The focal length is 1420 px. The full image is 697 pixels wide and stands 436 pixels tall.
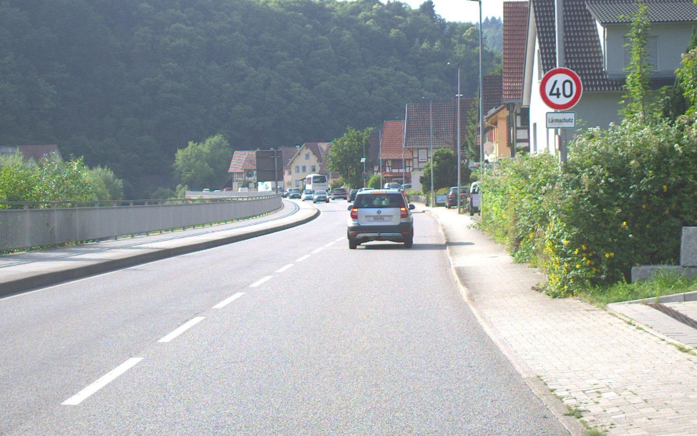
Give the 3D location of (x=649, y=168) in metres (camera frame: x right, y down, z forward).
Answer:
(4.04, -0.66, 19.13)

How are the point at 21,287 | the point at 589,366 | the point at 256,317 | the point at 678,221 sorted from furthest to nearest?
the point at 21,287 → the point at 678,221 → the point at 256,317 → the point at 589,366

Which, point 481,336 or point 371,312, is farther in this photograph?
point 371,312

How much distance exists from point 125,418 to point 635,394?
12.0 ft

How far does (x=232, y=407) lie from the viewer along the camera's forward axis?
33.5 ft

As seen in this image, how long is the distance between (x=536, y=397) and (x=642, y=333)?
159 inches

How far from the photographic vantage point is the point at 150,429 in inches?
363

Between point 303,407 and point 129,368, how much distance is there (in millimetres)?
2748

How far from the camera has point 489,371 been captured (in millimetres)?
12433

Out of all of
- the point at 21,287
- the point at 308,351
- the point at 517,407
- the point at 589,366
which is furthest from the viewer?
the point at 21,287

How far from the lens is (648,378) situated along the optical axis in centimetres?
1112

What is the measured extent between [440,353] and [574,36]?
139 ft

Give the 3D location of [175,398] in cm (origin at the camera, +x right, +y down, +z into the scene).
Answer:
(-129, 133, 1062)

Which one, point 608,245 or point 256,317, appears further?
point 608,245

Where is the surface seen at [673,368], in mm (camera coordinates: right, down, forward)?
(2701, 1239, 11813)

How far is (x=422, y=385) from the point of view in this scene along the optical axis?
1145cm

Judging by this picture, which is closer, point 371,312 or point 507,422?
point 507,422

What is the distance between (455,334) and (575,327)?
133 cm

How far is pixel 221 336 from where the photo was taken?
15.2 metres

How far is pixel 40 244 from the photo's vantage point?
112 ft

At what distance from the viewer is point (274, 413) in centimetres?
996

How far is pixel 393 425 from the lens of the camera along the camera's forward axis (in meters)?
9.56

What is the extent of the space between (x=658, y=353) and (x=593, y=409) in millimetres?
3095
